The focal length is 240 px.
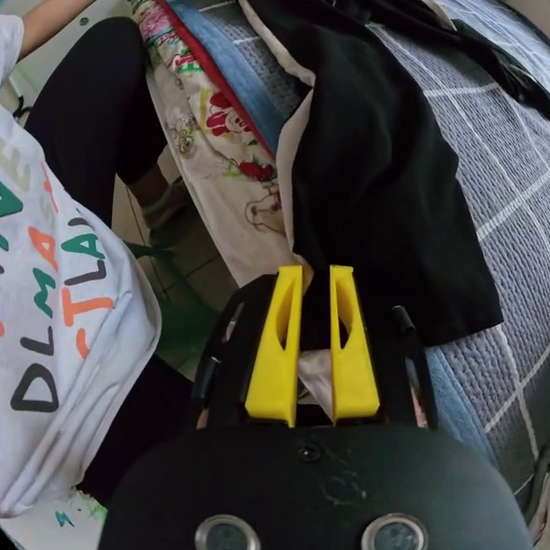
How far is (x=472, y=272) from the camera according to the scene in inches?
5.64

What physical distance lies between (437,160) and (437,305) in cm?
12.6

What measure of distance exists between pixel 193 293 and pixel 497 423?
0.667 metres

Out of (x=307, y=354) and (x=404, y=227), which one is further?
(x=307, y=354)

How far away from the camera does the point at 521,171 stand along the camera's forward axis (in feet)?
0.555

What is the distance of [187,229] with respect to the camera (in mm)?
629

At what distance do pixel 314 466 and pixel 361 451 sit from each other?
0.036ft

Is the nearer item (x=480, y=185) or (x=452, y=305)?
(x=452, y=305)

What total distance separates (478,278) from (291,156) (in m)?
0.176

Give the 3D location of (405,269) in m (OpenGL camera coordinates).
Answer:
(0.089, 0.004, -0.143)

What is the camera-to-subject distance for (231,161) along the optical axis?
18.9cm

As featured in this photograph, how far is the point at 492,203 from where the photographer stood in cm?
16.5

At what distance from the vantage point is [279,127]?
0.585 feet

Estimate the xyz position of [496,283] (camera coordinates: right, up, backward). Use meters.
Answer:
(0.202, -0.010, -0.153)

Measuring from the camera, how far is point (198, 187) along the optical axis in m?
0.196

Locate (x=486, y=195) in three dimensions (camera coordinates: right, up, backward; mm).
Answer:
(213, 84, -167)

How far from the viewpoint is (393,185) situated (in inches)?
5.68

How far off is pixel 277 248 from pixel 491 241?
20.5 cm

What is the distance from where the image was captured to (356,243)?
15.1 cm

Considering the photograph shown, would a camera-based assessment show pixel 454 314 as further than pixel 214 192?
No

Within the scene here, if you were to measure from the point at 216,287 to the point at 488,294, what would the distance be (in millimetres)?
586
